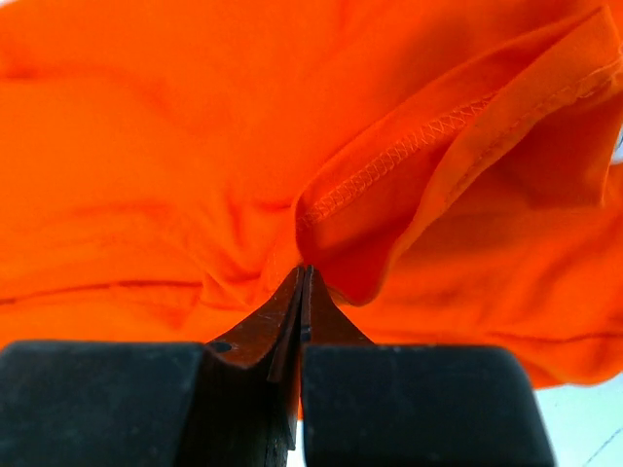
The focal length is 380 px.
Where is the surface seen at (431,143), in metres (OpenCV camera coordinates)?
(0.044, -0.035, 0.151)

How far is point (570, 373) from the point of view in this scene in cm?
18.1

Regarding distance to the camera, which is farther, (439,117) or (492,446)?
(439,117)

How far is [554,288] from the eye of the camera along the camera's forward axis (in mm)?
170

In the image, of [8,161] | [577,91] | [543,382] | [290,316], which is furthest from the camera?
[543,382]

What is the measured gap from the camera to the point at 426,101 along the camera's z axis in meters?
0.148

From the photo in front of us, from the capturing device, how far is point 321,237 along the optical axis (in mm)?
163

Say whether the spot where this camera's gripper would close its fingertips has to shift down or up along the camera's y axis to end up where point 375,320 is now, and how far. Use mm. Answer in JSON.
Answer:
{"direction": "down", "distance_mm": 25}

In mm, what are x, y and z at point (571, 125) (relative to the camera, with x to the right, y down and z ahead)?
(98, -41, 146)

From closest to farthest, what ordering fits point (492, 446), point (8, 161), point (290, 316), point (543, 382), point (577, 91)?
point (492, 446), point (290, 316), point (577, 91), point (8, 161), point (543, 382)

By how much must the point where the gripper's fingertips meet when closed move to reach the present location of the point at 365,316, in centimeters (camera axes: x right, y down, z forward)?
(2.7, 2.2, 3.5)

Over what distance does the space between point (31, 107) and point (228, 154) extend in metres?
0.079

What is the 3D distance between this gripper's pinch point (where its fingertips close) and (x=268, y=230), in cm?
3.3

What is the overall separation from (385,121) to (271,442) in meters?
0.123

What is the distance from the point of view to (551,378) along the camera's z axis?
192 mm

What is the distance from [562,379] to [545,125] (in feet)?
0.416

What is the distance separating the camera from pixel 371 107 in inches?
6.01

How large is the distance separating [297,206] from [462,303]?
0.090 meters

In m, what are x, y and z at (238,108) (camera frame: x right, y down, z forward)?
(-0.033, -0.050, 0.156)

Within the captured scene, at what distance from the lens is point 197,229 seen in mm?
174

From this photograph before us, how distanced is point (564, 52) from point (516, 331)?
0.120 meters

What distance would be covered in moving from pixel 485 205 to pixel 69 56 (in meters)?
0.179

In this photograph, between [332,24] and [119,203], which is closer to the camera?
[332,24]

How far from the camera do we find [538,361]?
7.23 inches

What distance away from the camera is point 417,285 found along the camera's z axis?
0.177m

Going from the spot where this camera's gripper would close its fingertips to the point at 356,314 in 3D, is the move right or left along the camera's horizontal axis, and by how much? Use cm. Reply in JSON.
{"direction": "right", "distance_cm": 2.3}

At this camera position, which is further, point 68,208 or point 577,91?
point 68,208
